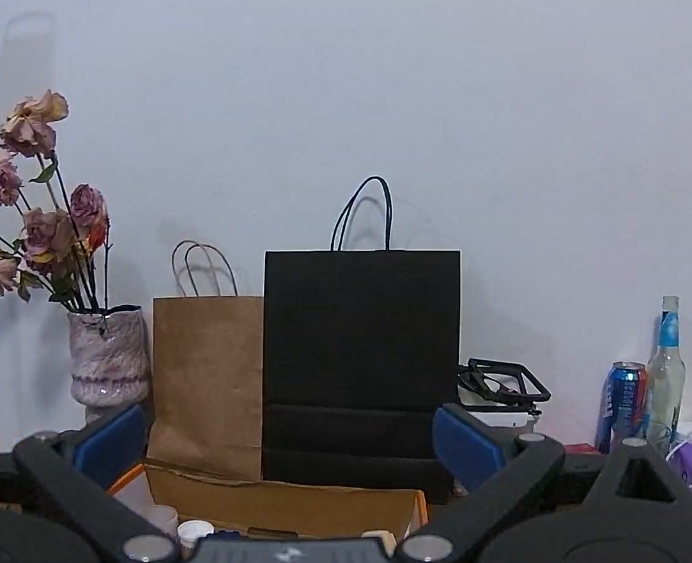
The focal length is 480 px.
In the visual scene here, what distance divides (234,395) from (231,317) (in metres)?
0.11

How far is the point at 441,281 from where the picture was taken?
57.0 centimetres

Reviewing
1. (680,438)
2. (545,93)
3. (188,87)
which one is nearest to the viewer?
(680,438)

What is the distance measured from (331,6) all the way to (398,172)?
1.002ft

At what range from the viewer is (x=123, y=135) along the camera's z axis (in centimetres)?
75.4

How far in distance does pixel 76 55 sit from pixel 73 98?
0.10m

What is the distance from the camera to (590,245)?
63.9 cm

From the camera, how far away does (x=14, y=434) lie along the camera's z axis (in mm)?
832

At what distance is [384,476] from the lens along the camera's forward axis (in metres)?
0.58

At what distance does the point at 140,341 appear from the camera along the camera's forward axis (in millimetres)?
698

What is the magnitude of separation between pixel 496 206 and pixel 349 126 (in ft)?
0.81

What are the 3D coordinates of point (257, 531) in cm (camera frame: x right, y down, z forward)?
(-9.5, 28.7, 48.5)

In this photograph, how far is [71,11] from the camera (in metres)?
0.77

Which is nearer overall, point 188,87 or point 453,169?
point 453,169

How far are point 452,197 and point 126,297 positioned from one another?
1.841 feet

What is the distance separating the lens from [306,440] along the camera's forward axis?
60.1 centimetres

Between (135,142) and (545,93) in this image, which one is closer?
(545,93)

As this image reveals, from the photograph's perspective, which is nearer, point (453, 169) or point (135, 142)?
point (453, 169)

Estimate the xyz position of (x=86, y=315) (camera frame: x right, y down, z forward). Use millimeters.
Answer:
(-386, 50, 636)

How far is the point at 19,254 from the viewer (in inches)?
24.72

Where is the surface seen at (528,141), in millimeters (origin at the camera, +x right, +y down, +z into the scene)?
(273, -206, 649)

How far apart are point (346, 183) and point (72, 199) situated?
392mm

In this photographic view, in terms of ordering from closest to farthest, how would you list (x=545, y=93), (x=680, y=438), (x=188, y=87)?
(x=680, y=438)
(x=545, y=93)
(x=188, y=87)
